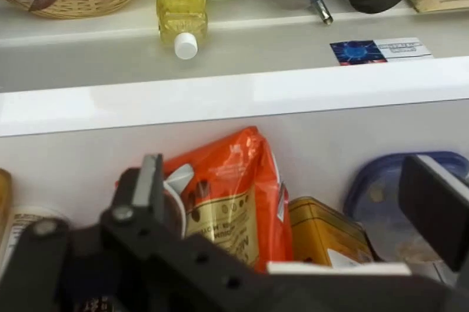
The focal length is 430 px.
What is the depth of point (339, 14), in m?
0.678
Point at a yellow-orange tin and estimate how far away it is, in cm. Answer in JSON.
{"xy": [328, 232], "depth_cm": 29.5}
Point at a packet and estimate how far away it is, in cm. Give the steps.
Pixel: (228, 177)
Endpoints: (187, 222), (280, 189)
Size in pixels = √((280 - 187)² + (222 - 189)²) = 99 px
Actual size ≈ 5.3 cm
Distance = focal length · actual size / size in pixels = 430 · 5.3 / 99 = 23.0 cm
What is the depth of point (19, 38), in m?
0.642
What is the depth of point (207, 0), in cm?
68.4
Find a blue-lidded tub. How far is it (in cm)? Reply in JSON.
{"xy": [374, 200], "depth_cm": 28.9}
